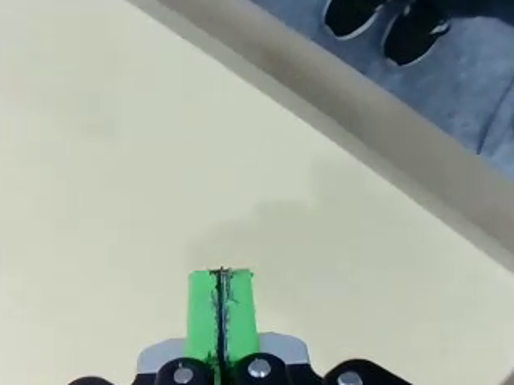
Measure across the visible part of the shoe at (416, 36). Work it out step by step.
Physical span ≈ 9.5 cm
Edges: (397, 17), (429, 49)
Span in pixels = sqrt((429 - 397)^2 + (49 - 17)^2) = 45 px
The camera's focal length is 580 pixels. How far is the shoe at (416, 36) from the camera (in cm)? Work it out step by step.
Depth = focal length * physical span / span in pixels = 580 * 9.5 / 45 = 122.4 cm
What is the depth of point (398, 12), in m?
1.204
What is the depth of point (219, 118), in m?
0.225
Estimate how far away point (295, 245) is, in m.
0.230
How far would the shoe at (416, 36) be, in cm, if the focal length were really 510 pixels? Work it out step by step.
Depth = focal length * physical span / span in pixels = 510 * 9.5 / 45 = 107.7 cm
